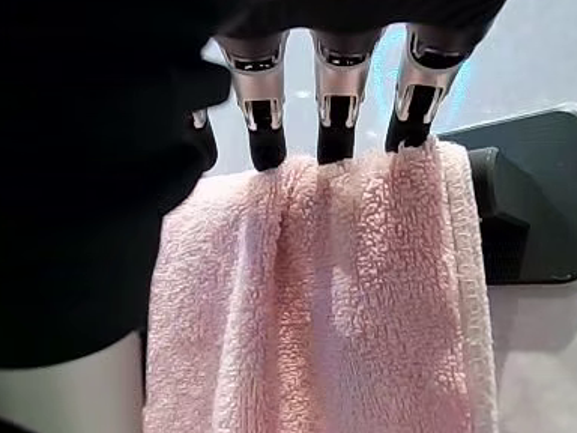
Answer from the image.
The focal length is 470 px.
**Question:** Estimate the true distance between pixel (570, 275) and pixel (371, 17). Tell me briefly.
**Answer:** About 180 mm.

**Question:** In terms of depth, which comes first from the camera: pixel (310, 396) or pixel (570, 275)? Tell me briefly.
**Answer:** Pretty sure it's pixel (310, 396).

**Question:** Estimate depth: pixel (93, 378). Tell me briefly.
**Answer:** It's about 69 mm away.

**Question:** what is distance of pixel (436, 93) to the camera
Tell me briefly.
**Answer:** It's 144 mm away.

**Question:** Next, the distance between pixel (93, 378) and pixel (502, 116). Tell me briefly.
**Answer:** Just about 254 mm.

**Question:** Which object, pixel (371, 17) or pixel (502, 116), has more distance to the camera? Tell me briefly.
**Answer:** That would be pixel (502, 116).

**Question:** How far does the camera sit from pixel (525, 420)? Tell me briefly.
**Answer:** Estimated at 228 mm.

